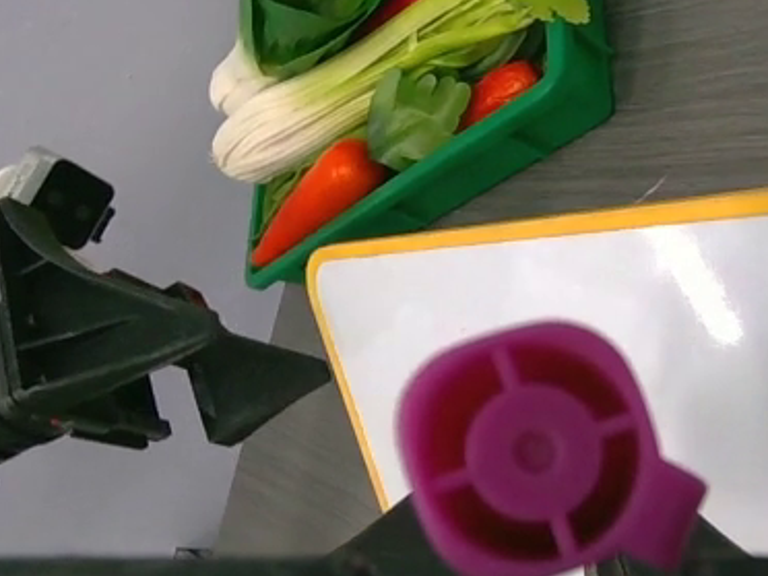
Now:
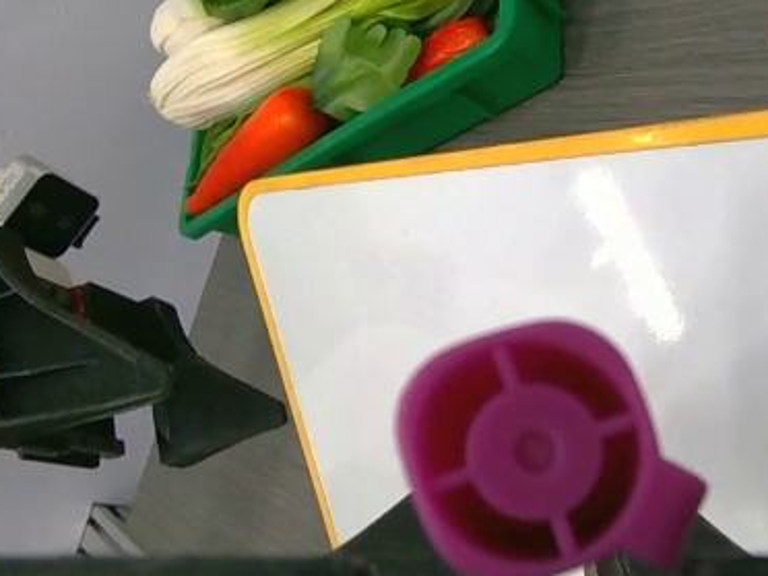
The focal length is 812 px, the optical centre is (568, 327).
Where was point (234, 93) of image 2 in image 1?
[291, 148]
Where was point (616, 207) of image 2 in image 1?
[690, 275]
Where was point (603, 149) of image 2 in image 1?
[674, 218]
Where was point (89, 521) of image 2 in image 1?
hidden
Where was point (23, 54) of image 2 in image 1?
[92, 123]
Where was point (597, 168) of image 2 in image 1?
[669, 237]
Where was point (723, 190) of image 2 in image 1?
out of view
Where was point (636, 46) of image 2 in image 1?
[686, 79]
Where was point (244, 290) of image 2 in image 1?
[310, 336]
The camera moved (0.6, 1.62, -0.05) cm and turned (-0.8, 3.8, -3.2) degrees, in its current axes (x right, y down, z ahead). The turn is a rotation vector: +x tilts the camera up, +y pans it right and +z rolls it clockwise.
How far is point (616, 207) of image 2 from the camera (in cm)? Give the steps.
Match in image 1: (690, 275)
Lens distortion: small
Corrected for the turn = (690, 275) rotated by (0.8, -3.8, 3.2) degrees = (639, 269)
Parallax in y = 269 − 207 = 62 px
Pixels from centre = 269 − 327 = -58 px
Depth = (focal length × move down − pixels from centre × move ahead) ÷ parallax = (812 × 1.62 − (-58) × (-0.05)) ÷ 62 = (1315.44 − 2.9) ÷ 62 = 1312.54 ÷ 62 = 21.2 cm
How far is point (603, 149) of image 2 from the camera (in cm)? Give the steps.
Match in image 1: (674, 218)
Lens distortion: small
Corrected for the turn = (674, 218) rotated by (0.8, -3.8, 3.2) degrees = (626, 212)
Parallax in y = 212 − 149 = 63 px
Pixels from centre = 212 − 327 = -115 px
Depth = (focal length × move down − pixels from centre × move ahead) ÷ parallax = (812 × 1.62 − (-115) × (-0.05)) ÷ 63 = (1315.44 − 5.75) ÷ 63 = 1309.69 ÷ 63 = 20.8 cm
